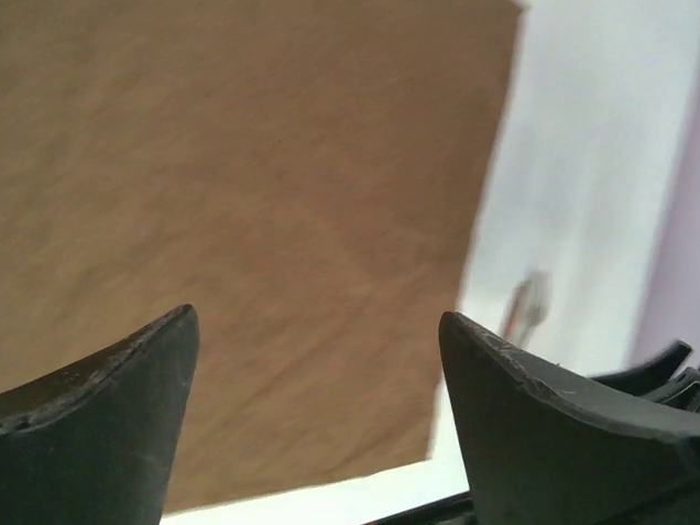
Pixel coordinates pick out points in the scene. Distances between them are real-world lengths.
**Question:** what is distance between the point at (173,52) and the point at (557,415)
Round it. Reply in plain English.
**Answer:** Straight-line distance, the point at (173,52) to the point at (557,415): 11 in.

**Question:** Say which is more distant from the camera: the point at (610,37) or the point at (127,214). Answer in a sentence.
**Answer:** Comparing the point at (127,214) and the point at (610,37), the more distant object is the point at (610,37).

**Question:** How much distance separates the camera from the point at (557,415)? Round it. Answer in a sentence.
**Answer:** From where the picture was taken, the point at (557,415) is about 3 in away.

